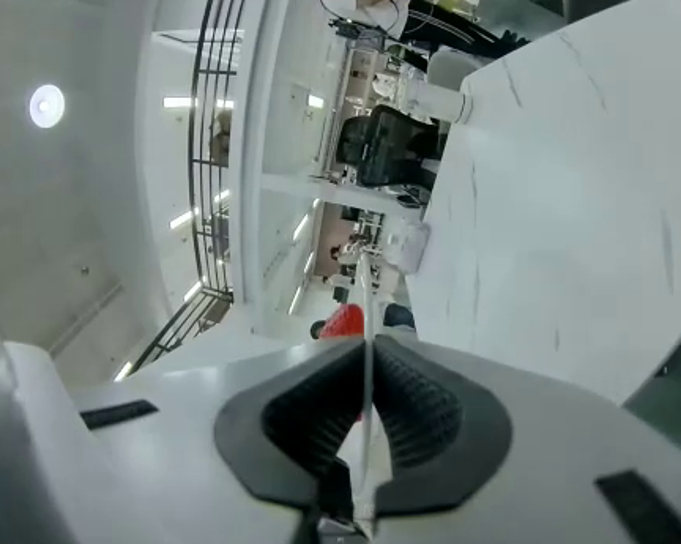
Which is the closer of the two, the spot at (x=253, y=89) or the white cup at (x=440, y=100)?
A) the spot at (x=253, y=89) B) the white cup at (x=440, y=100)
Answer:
B
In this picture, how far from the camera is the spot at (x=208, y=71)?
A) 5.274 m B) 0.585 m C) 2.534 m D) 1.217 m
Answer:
C
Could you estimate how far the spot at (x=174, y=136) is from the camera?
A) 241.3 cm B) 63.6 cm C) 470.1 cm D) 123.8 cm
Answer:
C
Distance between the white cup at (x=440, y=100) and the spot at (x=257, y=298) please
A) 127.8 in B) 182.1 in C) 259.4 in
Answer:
B
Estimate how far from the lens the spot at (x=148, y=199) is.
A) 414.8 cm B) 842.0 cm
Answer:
A
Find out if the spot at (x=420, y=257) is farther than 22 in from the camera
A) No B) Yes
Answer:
B
